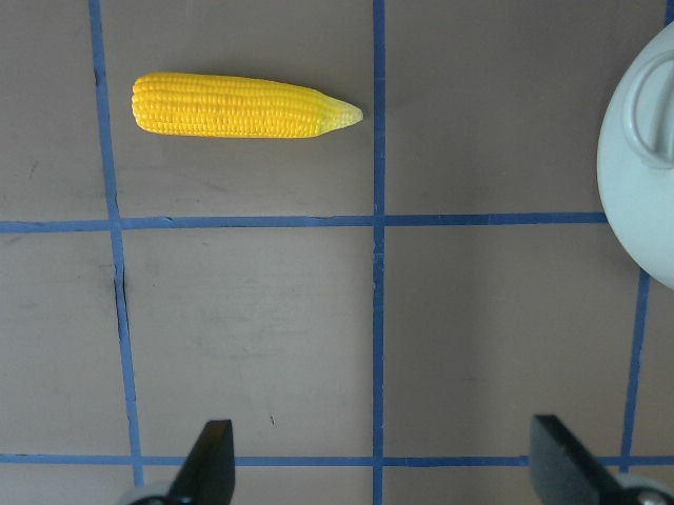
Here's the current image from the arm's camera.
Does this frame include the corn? Yep
